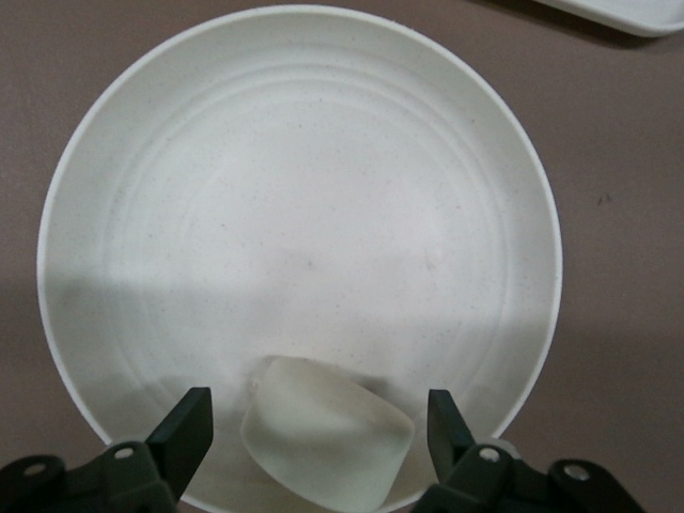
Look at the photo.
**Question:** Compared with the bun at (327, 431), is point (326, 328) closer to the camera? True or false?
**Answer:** False

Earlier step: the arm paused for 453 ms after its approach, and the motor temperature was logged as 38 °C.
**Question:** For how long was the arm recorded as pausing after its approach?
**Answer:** 453 ms

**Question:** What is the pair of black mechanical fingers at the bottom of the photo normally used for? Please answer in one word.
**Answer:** Grasping

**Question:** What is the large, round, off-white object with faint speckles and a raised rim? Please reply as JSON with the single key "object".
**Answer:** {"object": "plate"}

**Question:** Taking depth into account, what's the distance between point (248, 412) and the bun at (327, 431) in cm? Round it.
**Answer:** Just about 3 centimetres.

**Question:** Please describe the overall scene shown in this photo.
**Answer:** A large off-white, speckled round plate rests on a brownish surface, with a smooth, rounded white object near its lower edge. Two black gripper fingers extend from the bottom of the view on either side of that object. The corner of another white item is partly visible at the top right.

